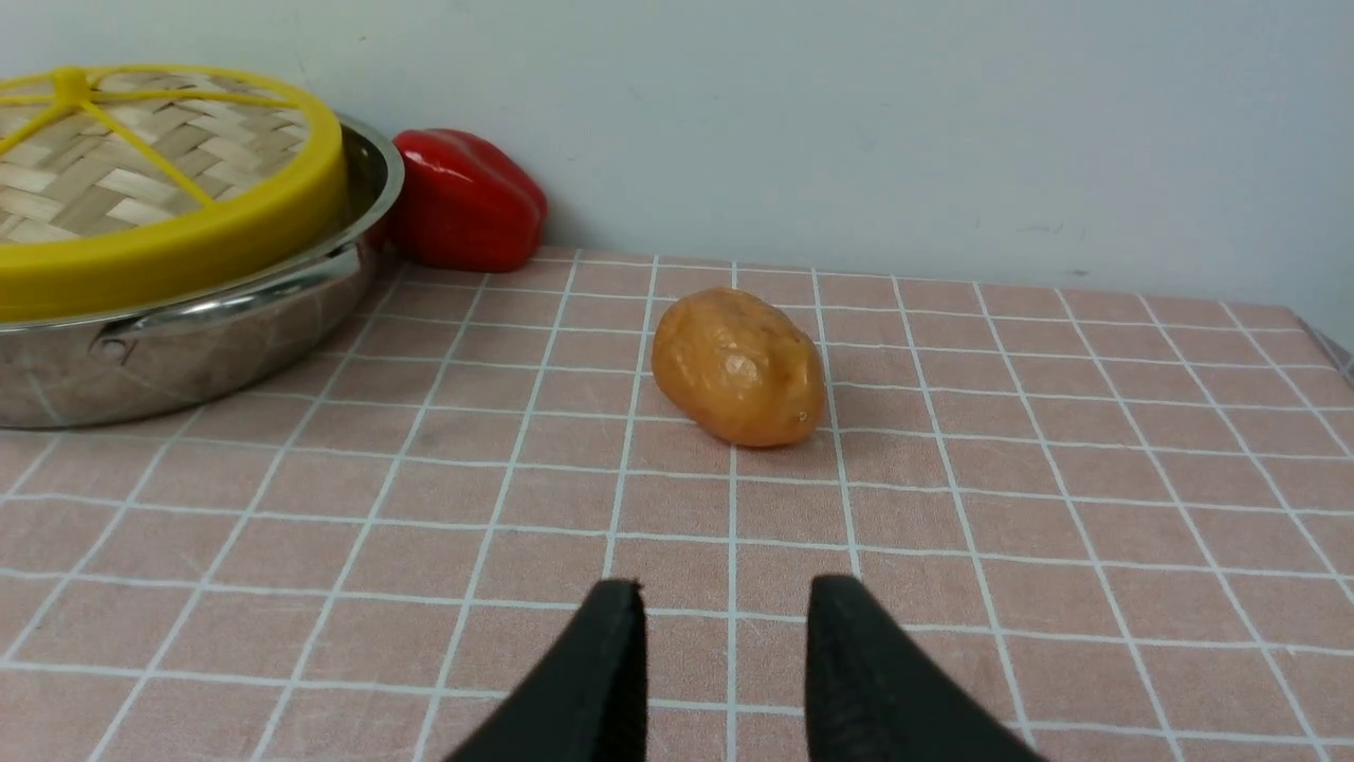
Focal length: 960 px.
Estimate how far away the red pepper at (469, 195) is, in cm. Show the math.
Actual size: about 7.7 cm
Edge pixels: (467, 270), (472, 135)
Size in the image = sqrt((472 - 467)^2 + (270 - 135)^2) = 135 px
Depth = focal length * actual size / size in the image = 960 * 7.7 / 135 = 54.8 cm
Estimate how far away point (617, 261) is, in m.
0.583
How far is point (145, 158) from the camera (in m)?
0.426
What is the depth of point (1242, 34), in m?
0.502
